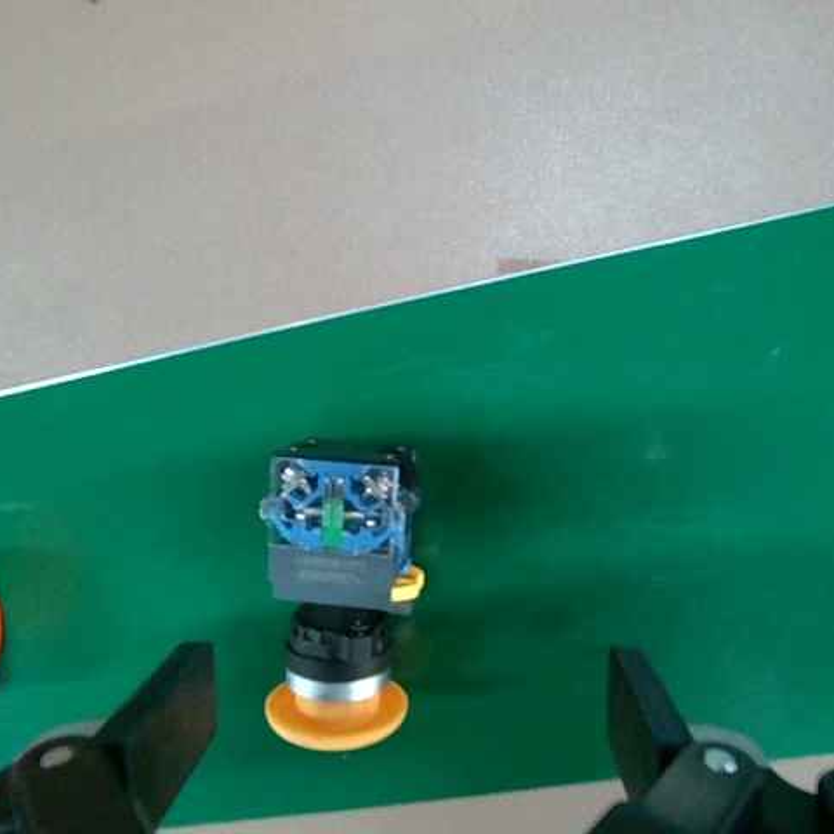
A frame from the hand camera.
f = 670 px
the yellow button at (337, 575) L-R distance from jaws - Left 0.8 inches.
gripper-frame vertical shift to the yellow button at (337, 575) - Up 0.8 inches.
